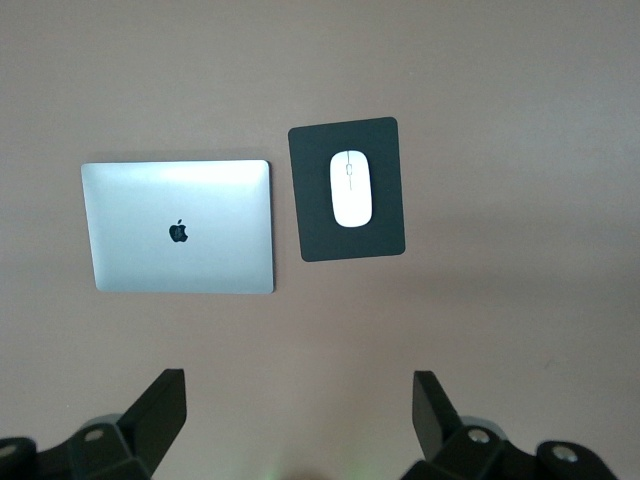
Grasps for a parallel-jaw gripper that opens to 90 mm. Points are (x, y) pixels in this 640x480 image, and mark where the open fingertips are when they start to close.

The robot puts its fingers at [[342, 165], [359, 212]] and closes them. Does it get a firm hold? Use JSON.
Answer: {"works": false, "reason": "too_narrow"}

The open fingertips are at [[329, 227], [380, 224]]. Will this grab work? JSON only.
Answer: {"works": false, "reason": "slips"}

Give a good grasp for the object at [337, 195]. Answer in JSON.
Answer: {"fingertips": [[325, 192], [376, 186]]}

